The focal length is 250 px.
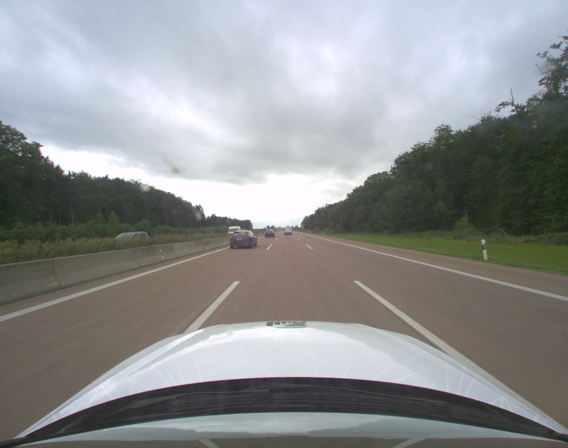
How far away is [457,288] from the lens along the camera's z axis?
6.11 m

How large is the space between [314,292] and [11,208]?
78497mm

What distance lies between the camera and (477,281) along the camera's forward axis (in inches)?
275

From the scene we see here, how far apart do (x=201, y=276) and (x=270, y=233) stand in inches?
1501

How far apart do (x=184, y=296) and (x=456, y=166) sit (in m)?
69.0

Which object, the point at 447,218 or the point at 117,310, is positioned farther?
the point at 447,218

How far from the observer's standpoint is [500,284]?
21.5 feet

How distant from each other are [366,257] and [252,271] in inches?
267

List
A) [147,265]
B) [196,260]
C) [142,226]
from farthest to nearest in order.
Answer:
[142,226]
[196,260]
[147,265]

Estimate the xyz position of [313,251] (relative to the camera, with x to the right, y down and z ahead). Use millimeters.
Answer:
(2017, 1883, 17012)

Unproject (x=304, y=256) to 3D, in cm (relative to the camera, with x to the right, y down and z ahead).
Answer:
(116, 182, 1399)

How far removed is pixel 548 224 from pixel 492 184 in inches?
745

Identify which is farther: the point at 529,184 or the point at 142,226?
the point at 142,226

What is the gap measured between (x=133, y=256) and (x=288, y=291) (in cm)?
738

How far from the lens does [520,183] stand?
130ft

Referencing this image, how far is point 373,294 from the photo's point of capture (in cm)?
569

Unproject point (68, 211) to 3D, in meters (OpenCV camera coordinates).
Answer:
(-67.31, -3.65, 76.78)

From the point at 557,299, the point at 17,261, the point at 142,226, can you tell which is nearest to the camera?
the point at 557,299

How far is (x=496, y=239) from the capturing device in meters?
34.8

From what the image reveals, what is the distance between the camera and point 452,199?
188ft

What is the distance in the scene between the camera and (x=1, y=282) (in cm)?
535

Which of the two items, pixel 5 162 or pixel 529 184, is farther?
pixel 5 162

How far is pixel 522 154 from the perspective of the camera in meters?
41.0
